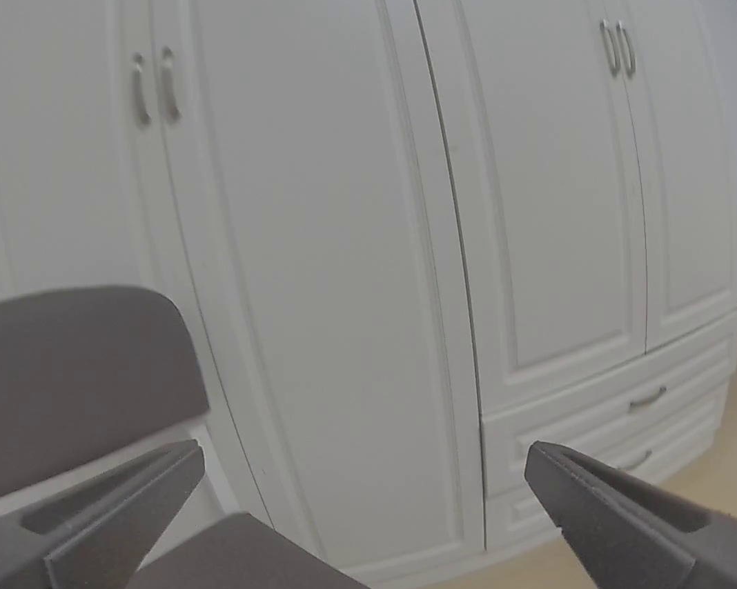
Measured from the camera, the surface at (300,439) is 55.1cm away.
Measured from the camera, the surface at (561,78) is 49.7cm away.
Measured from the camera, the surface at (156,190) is 44.5cm away.
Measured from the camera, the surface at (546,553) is 69.0cm away.
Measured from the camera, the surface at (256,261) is 48.6cm away.
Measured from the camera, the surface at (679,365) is 64.7cm away.
